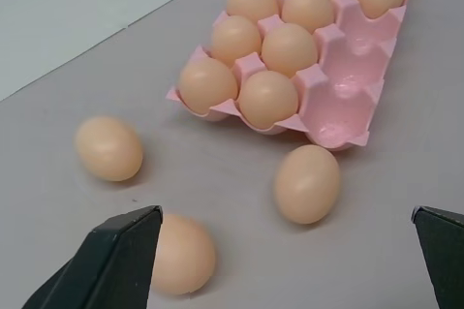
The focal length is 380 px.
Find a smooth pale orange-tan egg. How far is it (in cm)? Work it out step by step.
Pixel: (267, 99)
Endpoints: (241, 112), (292, 85)
Size in the image = sqrt((292 - 241)^2 + (112 - 85)^2) = 58 px
Physical size ≈ 3.6 cm
Depth = focal length * physical size / size in the image = 380 * 3.6 / 58 = 23.6 cm
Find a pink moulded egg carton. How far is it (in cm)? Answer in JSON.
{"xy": [339, 89], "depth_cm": 27.3}
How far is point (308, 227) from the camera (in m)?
0.225
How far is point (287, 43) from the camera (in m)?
0.252
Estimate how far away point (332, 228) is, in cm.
22.3
